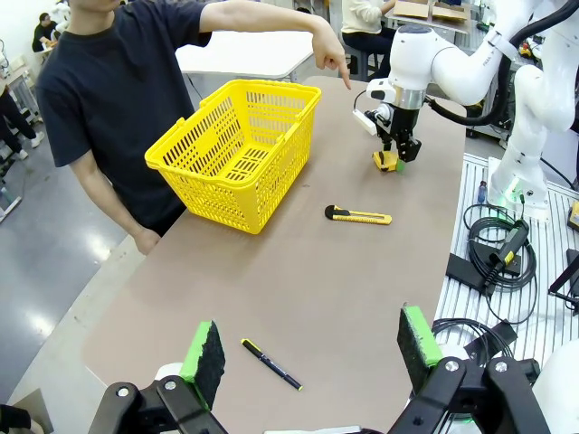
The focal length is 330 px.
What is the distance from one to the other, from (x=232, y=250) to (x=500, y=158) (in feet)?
7.008

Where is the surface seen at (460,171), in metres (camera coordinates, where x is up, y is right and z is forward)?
(0.126, 0.444, 0.764)

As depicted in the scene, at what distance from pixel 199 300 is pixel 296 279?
192 millimetres

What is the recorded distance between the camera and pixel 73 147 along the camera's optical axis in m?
0.609

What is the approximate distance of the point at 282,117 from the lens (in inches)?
30.91

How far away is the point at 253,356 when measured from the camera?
526 mm

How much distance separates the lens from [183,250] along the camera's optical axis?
68.4cm

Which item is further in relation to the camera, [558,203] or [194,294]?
[558,203]

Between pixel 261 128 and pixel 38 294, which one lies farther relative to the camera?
pixel 38 294

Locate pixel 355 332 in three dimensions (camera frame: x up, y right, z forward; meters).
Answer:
(-0.194, 0.115, 0.536)

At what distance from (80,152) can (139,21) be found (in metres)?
0.332

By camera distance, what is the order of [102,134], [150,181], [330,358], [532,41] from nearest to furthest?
[330,358], [102,134], [150,181], [532,41]

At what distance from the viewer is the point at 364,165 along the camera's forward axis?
0.806m

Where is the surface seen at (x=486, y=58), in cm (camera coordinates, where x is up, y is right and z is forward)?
(30.6, 37.4, 48.6)

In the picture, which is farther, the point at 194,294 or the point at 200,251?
the point at 200,251

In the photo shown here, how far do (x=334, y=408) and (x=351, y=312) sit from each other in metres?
0.175

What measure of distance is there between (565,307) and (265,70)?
136.2cm

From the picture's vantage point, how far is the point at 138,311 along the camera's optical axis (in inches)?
23.54

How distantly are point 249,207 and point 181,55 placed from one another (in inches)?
54.03

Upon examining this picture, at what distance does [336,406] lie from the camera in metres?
0.457

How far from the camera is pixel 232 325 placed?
56.8 centimetres

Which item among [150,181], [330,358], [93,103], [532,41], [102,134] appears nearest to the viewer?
[330,358]

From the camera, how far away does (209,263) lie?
2.158 feet
